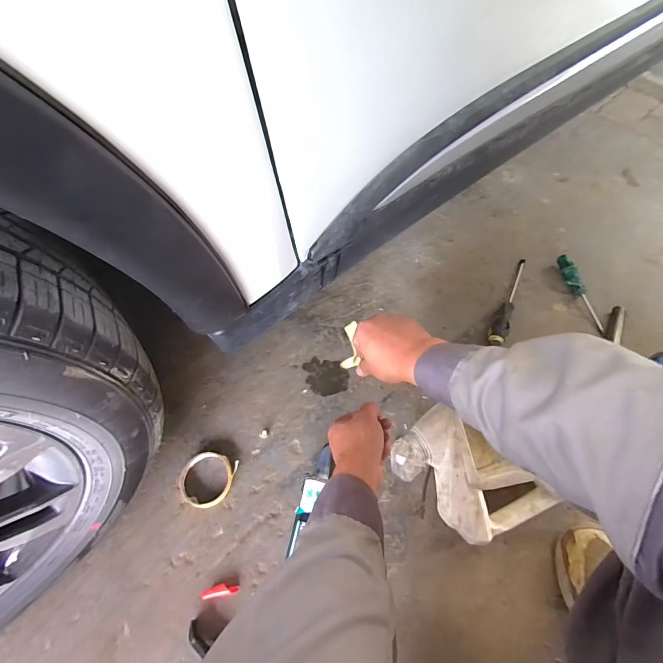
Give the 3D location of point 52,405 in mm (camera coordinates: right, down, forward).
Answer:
(-221, 59, 294)

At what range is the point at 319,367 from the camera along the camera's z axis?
2.312 ft

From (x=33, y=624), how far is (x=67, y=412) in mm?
417

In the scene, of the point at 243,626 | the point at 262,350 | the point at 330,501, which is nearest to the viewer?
the point at 243,626

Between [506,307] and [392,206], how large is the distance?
43.6cm

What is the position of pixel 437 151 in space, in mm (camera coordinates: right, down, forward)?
(119, -202, 415)

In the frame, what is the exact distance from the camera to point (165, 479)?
590mm

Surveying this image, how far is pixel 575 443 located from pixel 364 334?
0.25 meters

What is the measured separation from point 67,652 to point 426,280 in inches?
32.78

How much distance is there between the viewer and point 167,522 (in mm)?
568

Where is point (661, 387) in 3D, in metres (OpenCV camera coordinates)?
(0.197, 0.033, 0.221)

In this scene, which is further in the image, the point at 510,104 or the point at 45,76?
the point at 510,104

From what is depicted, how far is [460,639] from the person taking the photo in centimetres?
50.4

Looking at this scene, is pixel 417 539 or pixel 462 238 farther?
pixel 462 238

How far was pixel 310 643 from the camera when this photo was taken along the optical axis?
0.23 meters

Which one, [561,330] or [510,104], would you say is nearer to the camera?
[510,104]

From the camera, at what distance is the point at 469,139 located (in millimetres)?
441

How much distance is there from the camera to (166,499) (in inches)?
22.81

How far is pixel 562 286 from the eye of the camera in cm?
80.1

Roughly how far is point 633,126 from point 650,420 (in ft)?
4.21

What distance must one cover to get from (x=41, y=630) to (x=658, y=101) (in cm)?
191.9

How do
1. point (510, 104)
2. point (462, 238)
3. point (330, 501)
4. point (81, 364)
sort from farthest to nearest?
point (462, 238) → point (510, 104) → point (330, 501) → point (81, 364)

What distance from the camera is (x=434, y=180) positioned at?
454mm
